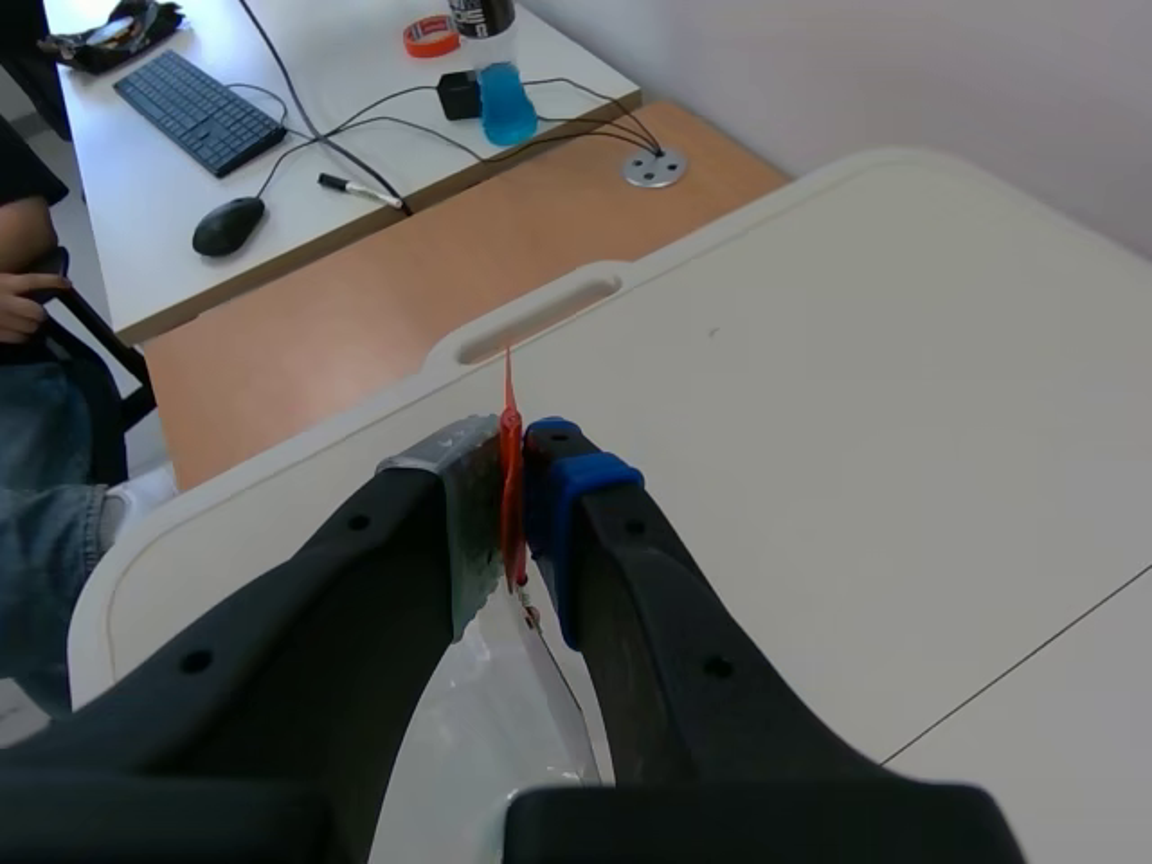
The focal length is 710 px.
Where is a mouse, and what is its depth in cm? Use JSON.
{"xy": [225, 229], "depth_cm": 84.0}
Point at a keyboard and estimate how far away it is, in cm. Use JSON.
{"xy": [218, 126], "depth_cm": 100.9}
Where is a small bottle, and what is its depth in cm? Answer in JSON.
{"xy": [506, 116], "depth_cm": 89.3}
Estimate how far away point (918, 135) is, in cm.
61.3
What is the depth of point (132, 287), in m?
0.834
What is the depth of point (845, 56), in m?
0.640
